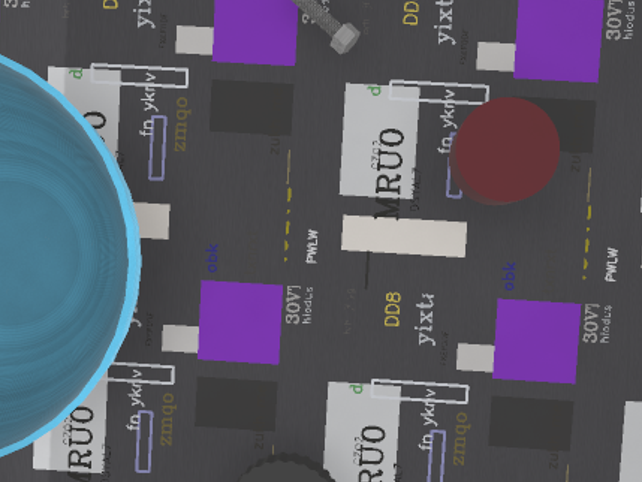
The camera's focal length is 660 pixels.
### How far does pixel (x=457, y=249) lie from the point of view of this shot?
~0.328m

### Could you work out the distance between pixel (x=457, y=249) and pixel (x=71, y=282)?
~0.195m

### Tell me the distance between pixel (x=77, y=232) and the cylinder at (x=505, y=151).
~0.213m

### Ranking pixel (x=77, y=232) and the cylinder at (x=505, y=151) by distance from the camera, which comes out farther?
pixel (x=77, y=232)

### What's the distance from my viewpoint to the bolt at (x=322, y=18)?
~0.325m

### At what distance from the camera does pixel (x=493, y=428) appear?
~0.326m

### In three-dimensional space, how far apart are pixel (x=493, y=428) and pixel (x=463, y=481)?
~0.031m

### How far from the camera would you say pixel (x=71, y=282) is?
~0.343m

